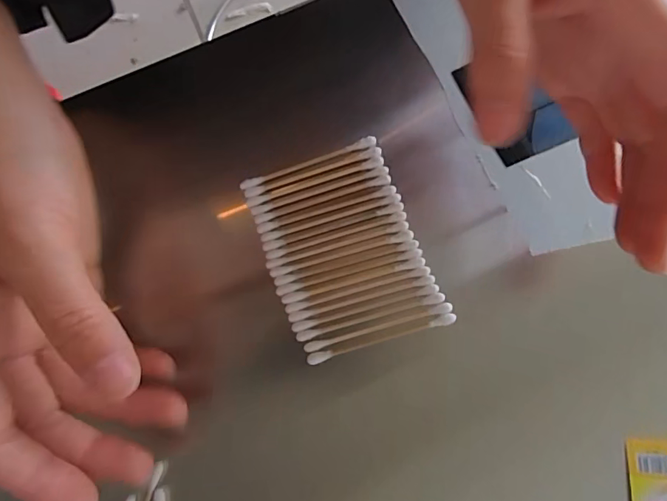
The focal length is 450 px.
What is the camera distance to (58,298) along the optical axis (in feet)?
0.45

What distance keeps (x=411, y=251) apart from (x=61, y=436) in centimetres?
16.4

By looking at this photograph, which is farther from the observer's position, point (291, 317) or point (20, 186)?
point (291, 317)

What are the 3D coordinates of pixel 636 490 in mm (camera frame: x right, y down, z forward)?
(133, 105, 198)

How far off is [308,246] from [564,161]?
136 mm

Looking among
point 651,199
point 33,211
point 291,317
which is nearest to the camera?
point 33,211

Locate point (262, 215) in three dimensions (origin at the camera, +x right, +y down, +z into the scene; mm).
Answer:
(-35, -17, 224)

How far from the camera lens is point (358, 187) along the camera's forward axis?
228 mm

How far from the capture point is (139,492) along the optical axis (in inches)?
7.84

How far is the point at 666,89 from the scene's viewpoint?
142 millimetres

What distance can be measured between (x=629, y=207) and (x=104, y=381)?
20.1cm

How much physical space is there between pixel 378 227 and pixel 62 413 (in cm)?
15.5

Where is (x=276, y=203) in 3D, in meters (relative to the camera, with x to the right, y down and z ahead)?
(-0.028, -0.023, 0.226)

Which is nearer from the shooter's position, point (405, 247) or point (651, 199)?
point (651, 199)

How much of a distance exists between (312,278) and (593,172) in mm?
133

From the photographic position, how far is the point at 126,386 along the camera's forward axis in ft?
0.49

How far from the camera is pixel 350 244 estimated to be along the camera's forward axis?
222mm

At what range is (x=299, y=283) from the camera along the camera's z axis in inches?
8.53

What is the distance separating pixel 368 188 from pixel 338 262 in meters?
0.04

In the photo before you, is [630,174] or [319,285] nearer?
[630,174]

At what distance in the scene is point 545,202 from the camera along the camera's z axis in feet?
0.74

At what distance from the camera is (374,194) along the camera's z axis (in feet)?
0.74

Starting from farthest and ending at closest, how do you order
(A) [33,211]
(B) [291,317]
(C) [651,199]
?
(B) [291,317] > (C) [651,199] > (A) [33,211]
